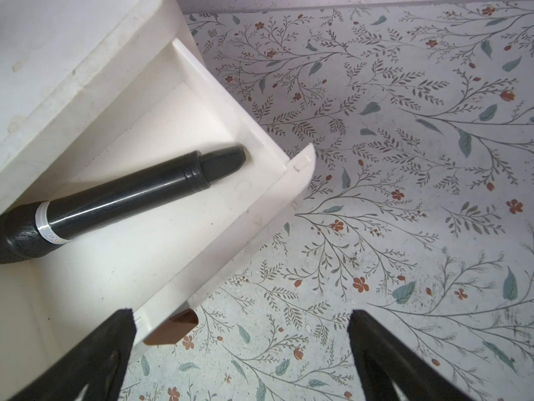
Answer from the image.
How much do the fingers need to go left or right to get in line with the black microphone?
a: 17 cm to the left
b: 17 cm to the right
a
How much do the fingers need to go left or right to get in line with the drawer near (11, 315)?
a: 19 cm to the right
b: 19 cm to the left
b
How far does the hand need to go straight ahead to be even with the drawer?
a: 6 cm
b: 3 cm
a
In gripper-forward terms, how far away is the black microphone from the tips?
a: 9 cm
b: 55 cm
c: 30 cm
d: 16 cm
a
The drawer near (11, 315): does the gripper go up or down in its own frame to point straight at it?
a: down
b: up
a
